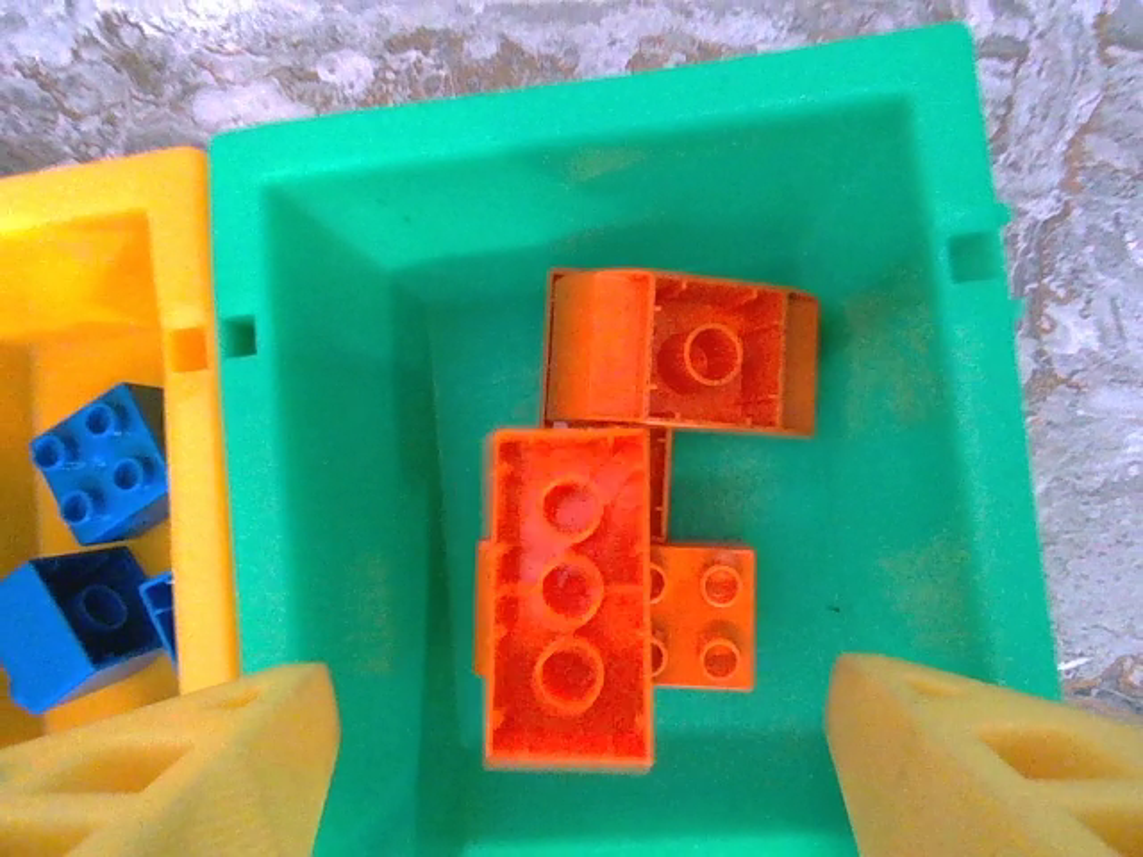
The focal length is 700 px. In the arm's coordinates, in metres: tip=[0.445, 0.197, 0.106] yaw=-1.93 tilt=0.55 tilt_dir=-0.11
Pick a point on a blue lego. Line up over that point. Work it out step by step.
Blue lego: at (100, 459)
Where the gripper would land: (615, 628)
Offset right in the image: about -0.133 m
Offset up in the image: about 0.038 m
Image right, in the arm's axes = (cos(yaw), sin(yaw)) = (cos(-1.93), sin(-1.93)) = (-0.352, -0.936)
Image up, in the arm's axes = (-sin(yaw), cos(yaw)) = (0.936, -0.352)
Move = offset right * image right + offset up * image up = -0.133 * (-0.352, -0.936) + 0.038 * (0.936, -0.352) = (0.082, 0.111) m
Target = tip + move = (0.445, 0.197) + (0.082, 0.111) = (0.527, 0.308) m
Distance to move = sqrt(0.082^2 + 0.111^2) = 0.138 m
Lined up before the move (within 0.02 m)? 0.138 >= 0.02, so no
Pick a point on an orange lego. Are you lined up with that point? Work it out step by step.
Orange lego: at (649, 347)
Where the gripper would land: (615, 628)
Offset right in the image: about 0.008 m
Offset up in the image: about 0.056 m
Image right, in the arm's axes = (cos(yaw), sin(yaw)) = (cos(-1.93), sin(-1.93)) = (-0.352, -0.936)
Image up, in the arm's axes = (-sin(yaw), cos(yaw)) = (0.936, -0.352)
Move = offset right * image right + offset up * image up = 0.008 * (-0.352, -0.936) + 0.056 * (0.936, -0.352) = (0.050, -0.027) m
Target = tip + move = (0.445, 0.197) + (0.050, -0.027) = (0.495, 0.170) m
Distance to move = sqrt(0.050^2 + (-0.027)^2) = 0.057 m
Lined up (within 0.02 m)? 0.057 >= 0.02, so no
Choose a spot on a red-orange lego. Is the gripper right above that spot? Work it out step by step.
Red-orange lego: at (565, 561)
Where the gripper would land: (615, 628)
Offset right in the image: about -0.009 m
Offset up in the image: about 0.014 m
Image right, in the arm's axes = (cos(yaw), sin(yaw)) = (cos(-1.93), sin(-1.93)) = (-0.352, -0.936)
Image up, in the arm's axes = (-sin(yaw), cos(yaw)) = (0.936, -0.352)
Move = offset right * image right + offset up * image up = -0.009 * (-0.352, -0.936) + 0.014 * (0.936, -0.352) = (0.016, 0.003) m
Target = tip + move = (0.445, 0.197) + (0.016, 0.003) = (0.461, 0.200) m
Distance to move = sqrt(0.016^2 + 0.003^2) = 0.016 m
Lined up (within 0.02 m)? 0.016 < 0.02, so yes
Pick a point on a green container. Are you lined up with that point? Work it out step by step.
Green container: at (390, 240)
Where the gripper would land: (615, 628)
Offset right in the image: about -0.042 m
Offset up in the image: about 0.078 m
Image right, in the arm's axes = (cos(yaw), sin(yaw)) = (cos(-1.93), sin(-1.93)) = (-0.352, -0.936)
Image up, in the arm's axes = (-sin(yaw), cos(yaw)) = (0.936, -0.352)
Move = offset right * image right + offset up * image up = -0.042 * (-0.352, -0.936) + 0.078 * (0.936, -0.352) = (0.088, 0.012) m
Target = tip + move = (0.445, 0.197) + (0.088, 0.012) = (0.533, 0.209) m
Distance to move = sqrt(0.088^2 + 0.012^2) = 0.089 m
Lined up (within 0.02 m)? 0.089 >= 0.02, so no
